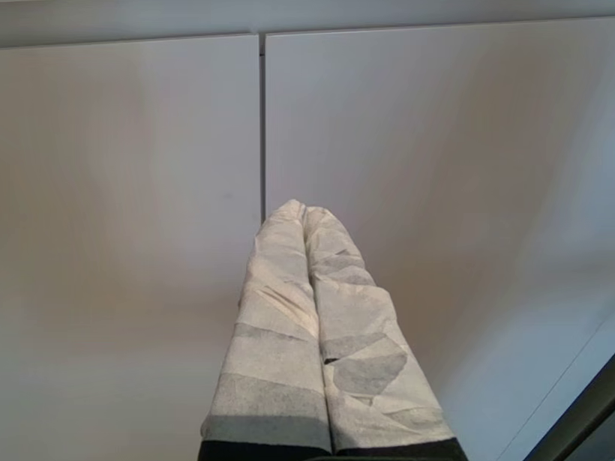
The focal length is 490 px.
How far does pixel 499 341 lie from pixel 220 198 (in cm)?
46.0

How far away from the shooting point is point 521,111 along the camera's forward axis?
0.433m

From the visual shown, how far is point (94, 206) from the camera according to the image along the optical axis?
0.394 metres

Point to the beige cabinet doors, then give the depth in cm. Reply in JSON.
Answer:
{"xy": [19, 237], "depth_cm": 39.7}

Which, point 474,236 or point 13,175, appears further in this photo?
point 474,236

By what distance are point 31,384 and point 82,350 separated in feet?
0.296

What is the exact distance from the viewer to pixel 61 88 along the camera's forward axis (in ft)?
1.072

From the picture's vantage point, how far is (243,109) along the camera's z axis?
370mm

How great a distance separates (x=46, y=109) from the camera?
0.334 metres

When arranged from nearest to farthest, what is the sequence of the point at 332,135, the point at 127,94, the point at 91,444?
the point at 127,94, the point at 332,135, the point at 91,444

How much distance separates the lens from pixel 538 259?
0.577 metres

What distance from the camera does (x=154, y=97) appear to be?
347mm

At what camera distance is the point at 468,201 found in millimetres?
489

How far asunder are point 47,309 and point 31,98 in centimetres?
22.4

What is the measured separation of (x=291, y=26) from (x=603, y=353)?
27.54 inches

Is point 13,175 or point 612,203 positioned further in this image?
point 612,203

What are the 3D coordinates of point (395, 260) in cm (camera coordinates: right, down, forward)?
(8.9, 3.2, 52.3)

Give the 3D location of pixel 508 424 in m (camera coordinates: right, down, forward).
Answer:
(0.351, 0.343, 0.892)
